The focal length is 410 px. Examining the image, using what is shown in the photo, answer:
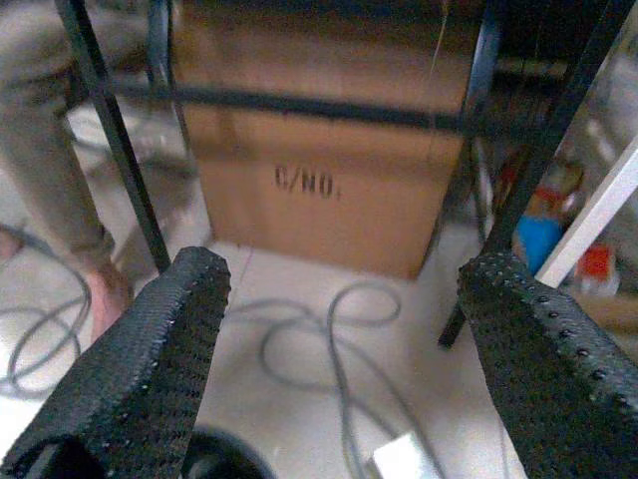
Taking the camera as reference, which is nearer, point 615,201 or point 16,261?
point 615,201

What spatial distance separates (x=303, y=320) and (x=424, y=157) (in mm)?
397

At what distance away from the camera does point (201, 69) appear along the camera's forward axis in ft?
2.07

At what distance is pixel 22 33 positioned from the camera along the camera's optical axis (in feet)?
1.92

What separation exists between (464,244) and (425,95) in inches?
18.32

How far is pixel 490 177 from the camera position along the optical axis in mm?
953

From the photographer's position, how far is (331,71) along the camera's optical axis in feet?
1.92

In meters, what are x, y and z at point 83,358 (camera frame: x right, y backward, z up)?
(-0.034, -0.058, -0.018)

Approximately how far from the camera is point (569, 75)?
0.44 metres

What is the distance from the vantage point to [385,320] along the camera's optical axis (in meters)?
0.82

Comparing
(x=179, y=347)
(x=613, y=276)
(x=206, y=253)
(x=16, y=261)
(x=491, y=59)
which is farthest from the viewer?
(x=16, y=261)

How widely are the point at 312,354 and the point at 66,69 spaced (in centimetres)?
63.2

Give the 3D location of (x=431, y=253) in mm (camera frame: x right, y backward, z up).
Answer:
(255, -924, -47)

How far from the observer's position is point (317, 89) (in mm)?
610

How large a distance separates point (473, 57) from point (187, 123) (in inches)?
19.11

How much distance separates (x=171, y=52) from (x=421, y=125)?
1.105 feet

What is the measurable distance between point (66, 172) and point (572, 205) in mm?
949

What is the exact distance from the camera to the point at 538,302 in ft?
0.23

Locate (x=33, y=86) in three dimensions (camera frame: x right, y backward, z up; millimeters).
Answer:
(-421, -595, 216)

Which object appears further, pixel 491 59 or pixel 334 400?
pixel 334 400

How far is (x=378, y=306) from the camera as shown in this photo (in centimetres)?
83.9

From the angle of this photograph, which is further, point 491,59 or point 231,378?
point 231,378

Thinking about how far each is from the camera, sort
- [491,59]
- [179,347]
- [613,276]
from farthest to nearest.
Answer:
[613,276]
[491,59]
[179,347]
